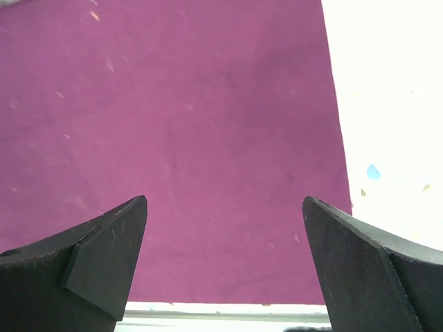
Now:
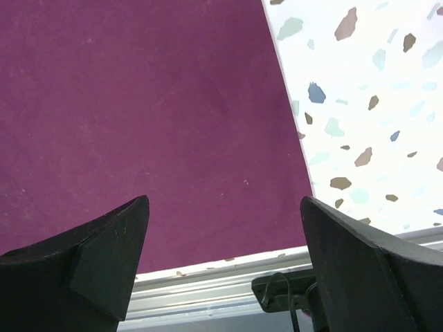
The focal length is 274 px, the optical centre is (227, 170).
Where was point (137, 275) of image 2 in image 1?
[176, 305]
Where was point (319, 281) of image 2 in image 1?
on the gripper
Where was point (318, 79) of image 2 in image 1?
[376, 161]
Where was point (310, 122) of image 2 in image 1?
[363, 194]
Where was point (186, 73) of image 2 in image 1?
[261, 142]
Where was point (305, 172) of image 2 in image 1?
hidden
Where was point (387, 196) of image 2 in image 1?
hidden
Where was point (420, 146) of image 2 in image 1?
out of view
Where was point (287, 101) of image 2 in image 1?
[345, 175]
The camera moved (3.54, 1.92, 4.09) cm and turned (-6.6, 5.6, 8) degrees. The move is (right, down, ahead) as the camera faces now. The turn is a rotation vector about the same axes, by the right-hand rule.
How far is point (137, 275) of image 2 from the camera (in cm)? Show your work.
Same point in image 1: (176, 305)
Lens distortion: small
With the camera's turn undone = (176, 305) rotated by (6.6, -5.6, -8) degrees = (168, 277)
Shift in x = 168 − 137 = 31 px
Pixels from centre = 168 − 227 = -59 px
Depth = (focal length × move right − pixels from centre × move ahead) / shift = (274 × 3.54 − (-59) × 4.09) / 31 = (969.96 − (-241.31)) / 31 = 1211.27 / 31 = 39.1 cm
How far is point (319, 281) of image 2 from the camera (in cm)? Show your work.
Same point in image 1: it moves with the camera, so can't triangulate
Depth by eye ≈ 12.1 cm
